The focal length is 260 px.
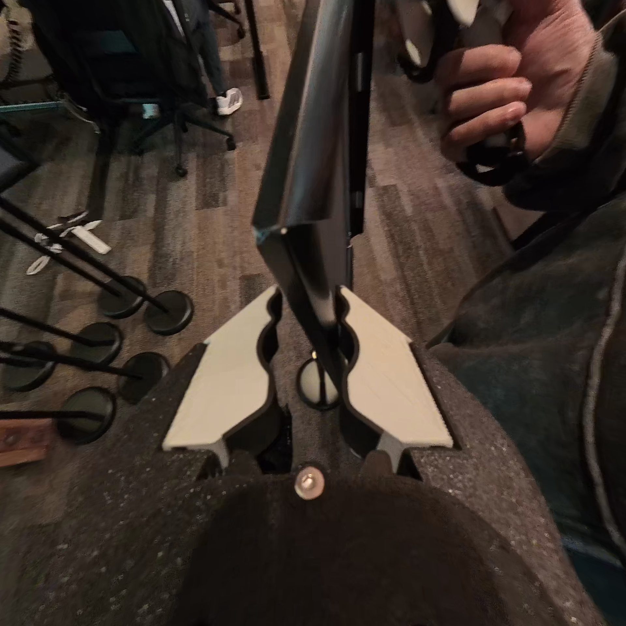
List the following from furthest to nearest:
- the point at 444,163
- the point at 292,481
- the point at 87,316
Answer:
the point at 444,163 → the point at 87,316 → the point at 292,481

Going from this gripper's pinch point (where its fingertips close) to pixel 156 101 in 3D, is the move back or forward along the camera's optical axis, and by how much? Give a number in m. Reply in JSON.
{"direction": "forward", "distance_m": 1.232}

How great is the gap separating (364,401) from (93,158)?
2500 mm

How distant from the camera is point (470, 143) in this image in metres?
0.214

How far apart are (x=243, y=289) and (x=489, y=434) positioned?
55.29 inches

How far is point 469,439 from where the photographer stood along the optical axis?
2.49 inches

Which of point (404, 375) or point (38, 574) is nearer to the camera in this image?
point (404, 375)

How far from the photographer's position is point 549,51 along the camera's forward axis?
0.581 feet

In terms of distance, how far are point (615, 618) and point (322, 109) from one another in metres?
0.290

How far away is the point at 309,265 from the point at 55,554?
1.663 m

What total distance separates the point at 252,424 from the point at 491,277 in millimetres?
339

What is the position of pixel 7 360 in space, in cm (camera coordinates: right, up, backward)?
(-135.7, -20.9, -116.7)

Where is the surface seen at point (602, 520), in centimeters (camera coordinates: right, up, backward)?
(14.3, -10.2, -12.9)

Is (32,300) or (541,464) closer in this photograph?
(541,464)

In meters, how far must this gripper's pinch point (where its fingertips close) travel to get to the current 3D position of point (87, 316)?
1.688

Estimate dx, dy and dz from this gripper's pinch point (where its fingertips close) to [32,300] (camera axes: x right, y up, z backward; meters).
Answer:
(-1.500, 0.051, -1.253)

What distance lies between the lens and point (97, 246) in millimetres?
1485

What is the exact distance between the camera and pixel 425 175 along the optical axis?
64.52 inches

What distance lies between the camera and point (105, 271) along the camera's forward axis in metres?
0.943

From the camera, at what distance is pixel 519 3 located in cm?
17.3

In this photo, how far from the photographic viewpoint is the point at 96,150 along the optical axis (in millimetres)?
1800

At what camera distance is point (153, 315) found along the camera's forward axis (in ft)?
4.342

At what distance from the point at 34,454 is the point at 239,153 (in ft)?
6.258

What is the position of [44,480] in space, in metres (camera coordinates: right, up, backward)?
(-1.130, -0.705, -1.107)

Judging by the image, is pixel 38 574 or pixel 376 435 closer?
pixel 376 435

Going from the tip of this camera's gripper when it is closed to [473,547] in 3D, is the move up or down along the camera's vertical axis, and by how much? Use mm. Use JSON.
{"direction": "down", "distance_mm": 53}

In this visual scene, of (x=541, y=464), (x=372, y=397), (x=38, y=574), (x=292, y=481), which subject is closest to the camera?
(x=292, y=481)
